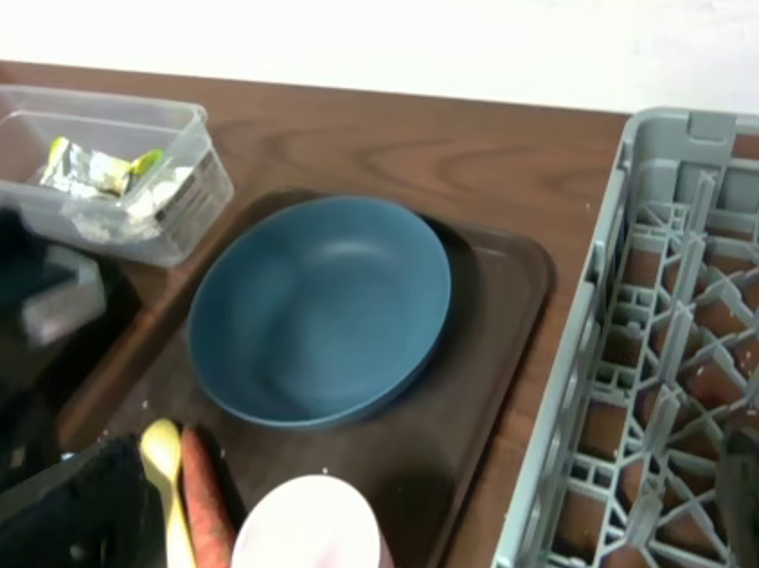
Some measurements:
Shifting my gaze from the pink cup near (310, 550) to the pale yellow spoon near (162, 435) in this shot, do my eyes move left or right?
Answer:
Left
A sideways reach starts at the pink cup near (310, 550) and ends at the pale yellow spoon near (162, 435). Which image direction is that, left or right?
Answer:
Left
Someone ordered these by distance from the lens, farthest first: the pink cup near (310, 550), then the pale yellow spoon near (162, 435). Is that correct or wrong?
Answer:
Wrong
